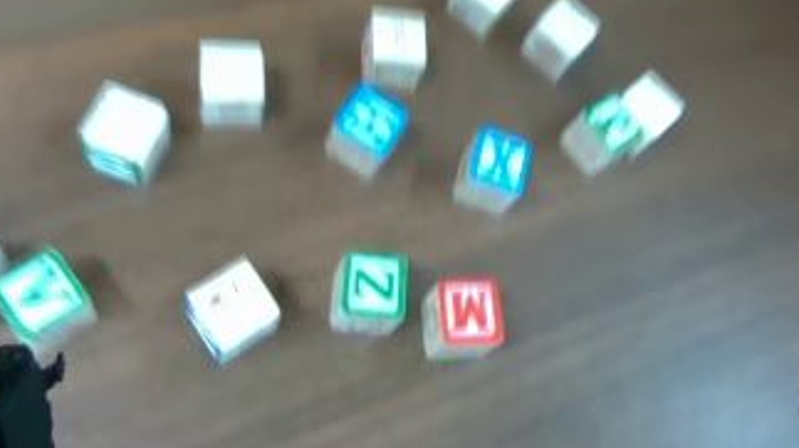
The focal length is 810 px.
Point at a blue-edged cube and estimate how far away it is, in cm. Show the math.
Location: (374, 117)
Edge pixels: (345, 164), (387, 97)
Size in the image = √((387 - 345)² + (164 - 97)²) = 79 px
Actual size ≈ 4.1 cm
Distance = focal length × actual size / size in the image = 810 × 4.1 / 79 = 42.0 cm
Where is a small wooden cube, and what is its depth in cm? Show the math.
Location: (127, 127)
Edge pixels: (104, 174), (144, 94)
Size in the image = √((144 - 104)² + (174 - 94)²) = 89 px
Actual size ≈ 4.2 cm
Distance = focal length × actual size / size in the image = 810 × 4.2 / 89 = 38.2 cm
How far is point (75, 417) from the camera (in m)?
0.339
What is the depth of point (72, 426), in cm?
33.7
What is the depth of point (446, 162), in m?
0.448
